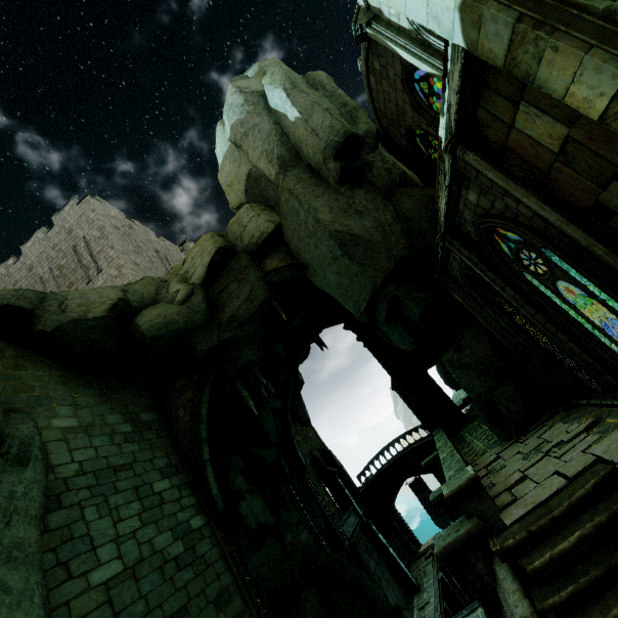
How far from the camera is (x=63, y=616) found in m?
7.79

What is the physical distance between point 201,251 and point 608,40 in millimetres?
15573

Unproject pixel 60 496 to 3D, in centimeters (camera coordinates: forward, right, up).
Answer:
(953, -712, -539)

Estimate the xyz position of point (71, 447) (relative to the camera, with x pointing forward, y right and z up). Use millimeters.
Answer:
(10789, -7728, -4502)

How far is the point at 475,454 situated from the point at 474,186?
10858 millimetres

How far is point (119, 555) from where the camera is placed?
31.8ft

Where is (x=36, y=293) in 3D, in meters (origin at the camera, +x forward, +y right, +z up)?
(12.43, -10.16, 0.60)

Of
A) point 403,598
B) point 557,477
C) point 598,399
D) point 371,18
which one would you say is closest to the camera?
point 557,477

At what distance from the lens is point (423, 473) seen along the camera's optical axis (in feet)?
94.0

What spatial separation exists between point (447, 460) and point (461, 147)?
402 inches

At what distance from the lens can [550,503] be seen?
6066mm

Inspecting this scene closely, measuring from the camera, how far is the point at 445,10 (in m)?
3.44

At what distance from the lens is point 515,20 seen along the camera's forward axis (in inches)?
115

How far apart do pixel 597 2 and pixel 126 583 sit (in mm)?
14279

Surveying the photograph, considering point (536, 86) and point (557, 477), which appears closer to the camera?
point (536, 86)

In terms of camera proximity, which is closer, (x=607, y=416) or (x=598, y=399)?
(x=607, y=416)

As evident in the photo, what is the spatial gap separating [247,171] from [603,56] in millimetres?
16363

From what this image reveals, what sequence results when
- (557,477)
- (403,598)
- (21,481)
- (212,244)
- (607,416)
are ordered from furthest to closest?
(403,598)
(212,244)
(21,481)
(607,416)
(557,477)

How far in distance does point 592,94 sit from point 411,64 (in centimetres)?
1129

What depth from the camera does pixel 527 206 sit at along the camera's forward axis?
17.2 ft

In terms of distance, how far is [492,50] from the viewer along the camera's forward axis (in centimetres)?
330

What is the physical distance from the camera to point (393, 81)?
1336 cm
